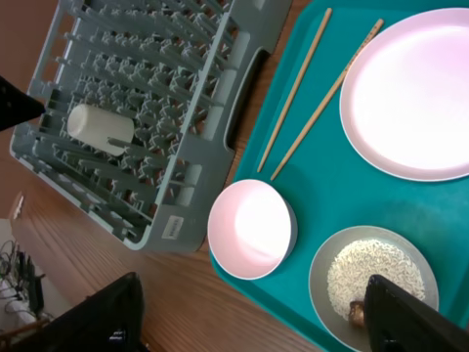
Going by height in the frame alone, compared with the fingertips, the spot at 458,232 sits higher.
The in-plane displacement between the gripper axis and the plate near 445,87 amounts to 20.4 cm right and 1.7 cm up.
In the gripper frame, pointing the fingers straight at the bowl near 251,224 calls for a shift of 0.3 cm left and 16.8 cm down.
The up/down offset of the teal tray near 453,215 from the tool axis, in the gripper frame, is 9.7 cm down.
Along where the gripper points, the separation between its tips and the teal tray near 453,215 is 20.0 cm.
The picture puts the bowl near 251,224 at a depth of 42.9 cm.
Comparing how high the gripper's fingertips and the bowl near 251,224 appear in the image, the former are lower.
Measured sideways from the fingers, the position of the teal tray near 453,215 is 20.1 cm right.
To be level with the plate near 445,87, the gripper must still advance 27.3 cm.
